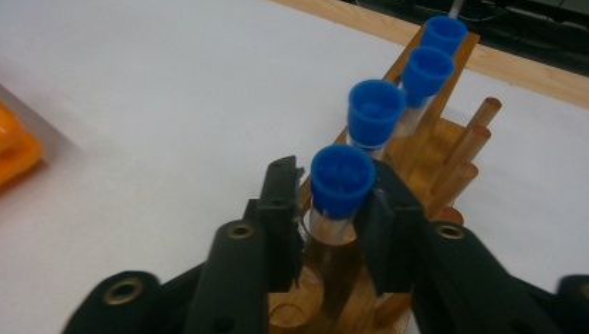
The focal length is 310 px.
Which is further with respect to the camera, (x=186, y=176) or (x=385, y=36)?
(x=385, y=36)

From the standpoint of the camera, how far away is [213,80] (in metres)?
0.30

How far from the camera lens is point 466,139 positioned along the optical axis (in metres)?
0.16

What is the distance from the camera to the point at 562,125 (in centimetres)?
26.6

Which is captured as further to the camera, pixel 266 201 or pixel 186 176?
pixel 186 176

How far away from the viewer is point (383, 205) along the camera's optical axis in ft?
0.24

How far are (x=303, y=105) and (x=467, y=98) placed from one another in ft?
0.51

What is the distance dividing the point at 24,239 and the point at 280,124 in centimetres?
19.1

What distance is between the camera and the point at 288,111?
0.890 ft

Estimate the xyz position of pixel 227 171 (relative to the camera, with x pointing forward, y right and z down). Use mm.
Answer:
(230, -50, 3)

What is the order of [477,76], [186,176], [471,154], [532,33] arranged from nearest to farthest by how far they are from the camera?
1. [471,154]
2. [186,176]
3. [477,76]
4. [532,33]

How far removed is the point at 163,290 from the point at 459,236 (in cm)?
6.4

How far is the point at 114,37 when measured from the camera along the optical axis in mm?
342

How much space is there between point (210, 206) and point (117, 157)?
9.0 centimetres

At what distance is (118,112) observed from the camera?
10.53 inches

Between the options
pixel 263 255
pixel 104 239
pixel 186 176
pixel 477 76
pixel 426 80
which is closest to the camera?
pixel 263 255

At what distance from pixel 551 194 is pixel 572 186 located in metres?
0.02

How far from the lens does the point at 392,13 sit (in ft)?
5.53

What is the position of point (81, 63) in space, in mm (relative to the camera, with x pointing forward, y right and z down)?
(312, -216, -105)

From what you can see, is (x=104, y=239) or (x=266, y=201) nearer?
(x=266, y=201)

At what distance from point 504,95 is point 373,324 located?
0.841 ft

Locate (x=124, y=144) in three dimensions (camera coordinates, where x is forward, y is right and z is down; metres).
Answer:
(0.245, -0.136, -0.018)

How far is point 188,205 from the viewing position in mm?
212
